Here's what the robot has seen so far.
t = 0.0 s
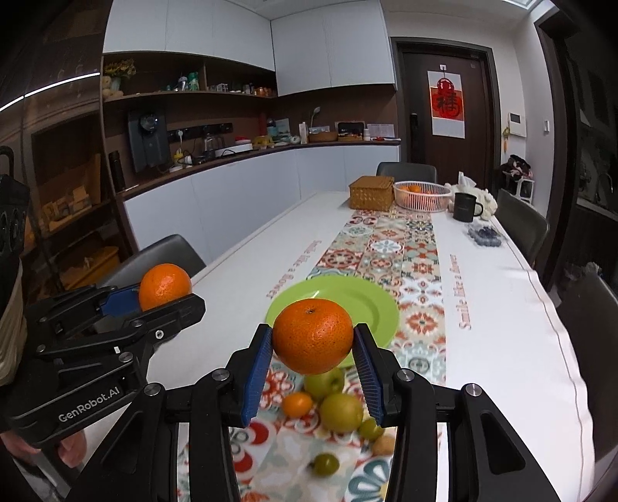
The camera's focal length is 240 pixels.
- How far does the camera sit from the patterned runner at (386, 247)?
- about 62.6 cm
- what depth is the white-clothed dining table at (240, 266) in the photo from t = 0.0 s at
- about 61.2 cm
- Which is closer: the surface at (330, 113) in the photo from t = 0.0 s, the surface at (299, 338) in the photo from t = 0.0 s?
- the surface at (299, 338) in the photo from t = 0.0 s
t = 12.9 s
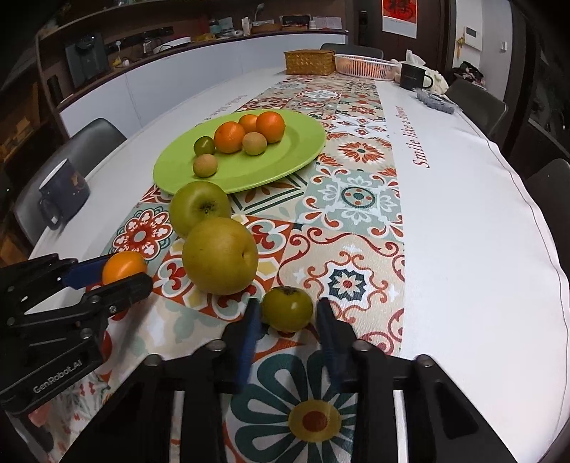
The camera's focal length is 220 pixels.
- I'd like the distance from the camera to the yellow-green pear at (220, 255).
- about 11.7 cm
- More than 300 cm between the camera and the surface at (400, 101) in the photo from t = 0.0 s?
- no
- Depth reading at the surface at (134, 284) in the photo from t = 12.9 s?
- about 11.4 cm
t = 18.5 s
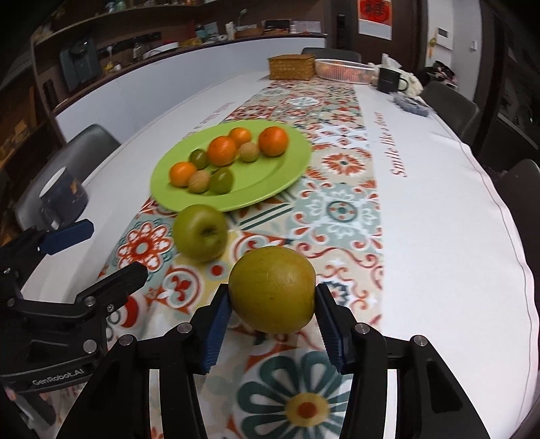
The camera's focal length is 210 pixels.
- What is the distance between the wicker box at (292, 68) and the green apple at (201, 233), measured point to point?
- about 77.3 cm
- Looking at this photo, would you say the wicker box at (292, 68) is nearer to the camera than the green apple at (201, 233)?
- no
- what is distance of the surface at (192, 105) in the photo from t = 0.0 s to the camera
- about 130.2 cm
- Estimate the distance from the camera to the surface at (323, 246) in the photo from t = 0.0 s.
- about 66.5 cm
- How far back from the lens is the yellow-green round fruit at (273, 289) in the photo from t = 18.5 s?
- about 9.3 cm
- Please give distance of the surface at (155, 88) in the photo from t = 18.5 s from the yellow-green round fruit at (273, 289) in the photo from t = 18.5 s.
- about 140.3 cm
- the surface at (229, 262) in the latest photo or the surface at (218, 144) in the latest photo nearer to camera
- the surface at (229, 262) in the latest photo
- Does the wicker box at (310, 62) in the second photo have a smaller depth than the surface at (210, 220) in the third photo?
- no
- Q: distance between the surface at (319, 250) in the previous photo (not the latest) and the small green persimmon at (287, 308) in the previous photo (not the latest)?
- about 6.3 cm
